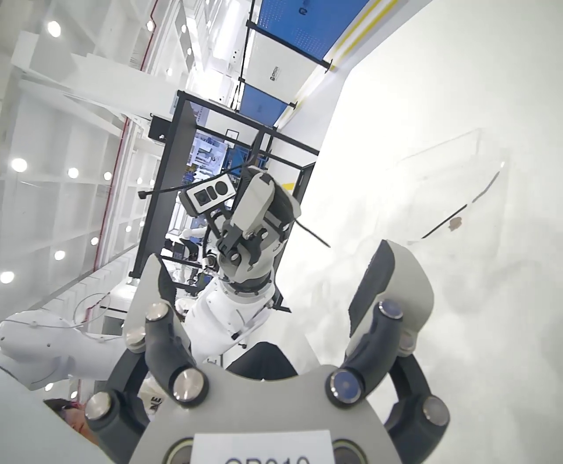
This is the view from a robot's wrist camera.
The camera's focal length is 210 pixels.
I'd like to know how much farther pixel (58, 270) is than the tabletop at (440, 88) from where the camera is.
10 ft.
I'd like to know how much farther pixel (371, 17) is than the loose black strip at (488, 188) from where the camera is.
6 ft.
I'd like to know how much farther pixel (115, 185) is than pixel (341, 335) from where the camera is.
11 ft.
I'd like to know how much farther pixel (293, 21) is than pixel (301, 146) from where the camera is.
5 ft.
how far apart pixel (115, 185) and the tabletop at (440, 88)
15 ft.
